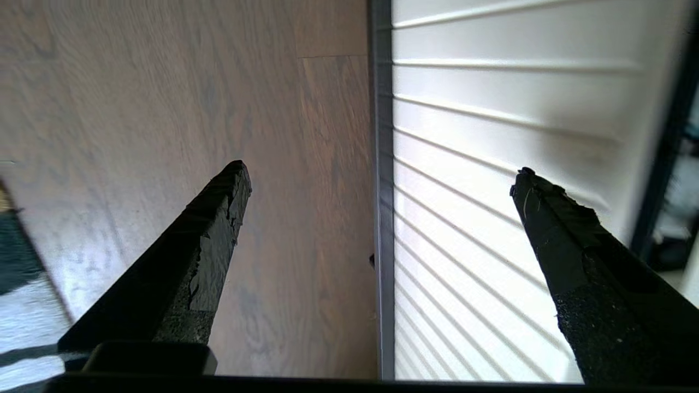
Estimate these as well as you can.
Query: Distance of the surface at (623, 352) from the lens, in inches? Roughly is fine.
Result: 3 inches from the camera.
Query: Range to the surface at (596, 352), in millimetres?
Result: It's about 77 millimetres away.
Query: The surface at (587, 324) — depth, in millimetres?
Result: About 81 millimetres.
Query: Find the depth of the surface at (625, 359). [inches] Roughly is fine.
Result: It's about 3 inches away.
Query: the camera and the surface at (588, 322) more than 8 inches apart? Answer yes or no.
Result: No.
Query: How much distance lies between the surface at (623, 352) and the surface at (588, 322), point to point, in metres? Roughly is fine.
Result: Close to 0.01 metres.
